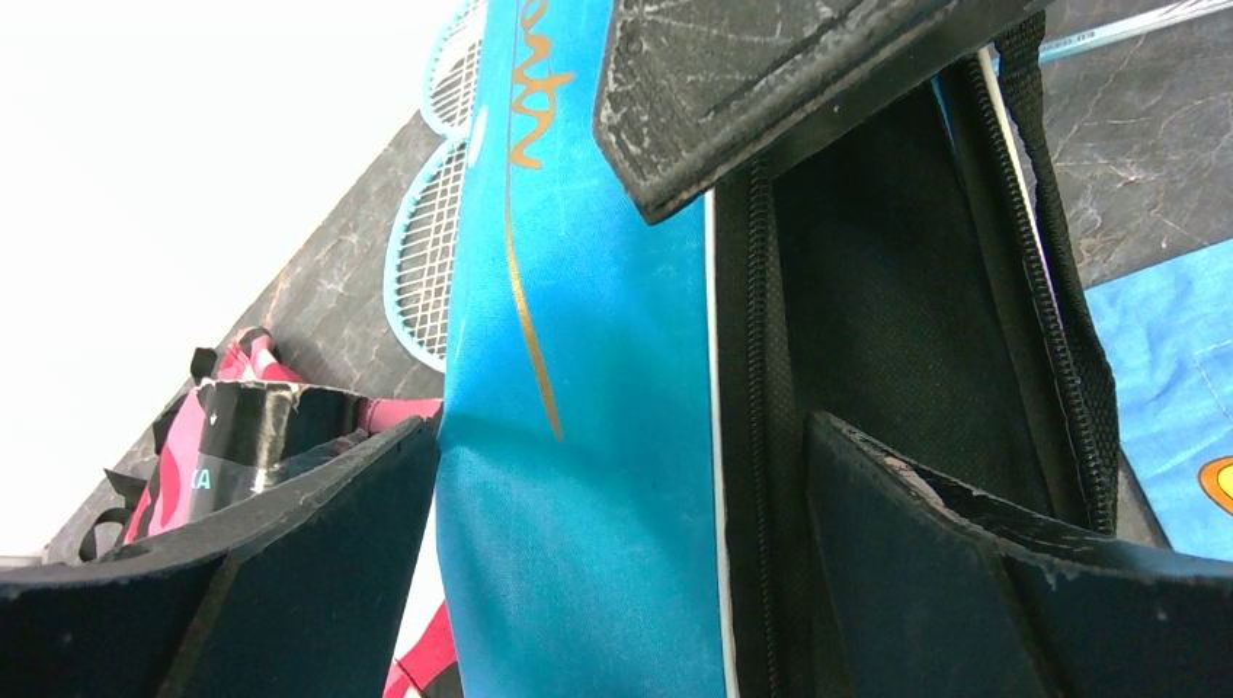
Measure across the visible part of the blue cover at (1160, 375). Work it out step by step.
Physical span ≈ 8.2 cm
Edges: (1160, 265), (1160, 524)
Apparent span = 524 - 265 = 259 px
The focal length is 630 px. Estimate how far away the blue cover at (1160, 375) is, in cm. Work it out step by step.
Depth = focal length · physical span / apparent span = 630 · 8.2 / 259 = 19.9 cm
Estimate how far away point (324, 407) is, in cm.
26.7
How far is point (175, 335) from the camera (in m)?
0.485
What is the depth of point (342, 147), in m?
0.463
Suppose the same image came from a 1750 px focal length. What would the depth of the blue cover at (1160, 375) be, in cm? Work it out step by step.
Depth = focal length · physical span / apparent span = 1750 · 8.2 / 259 = 55.4 cm
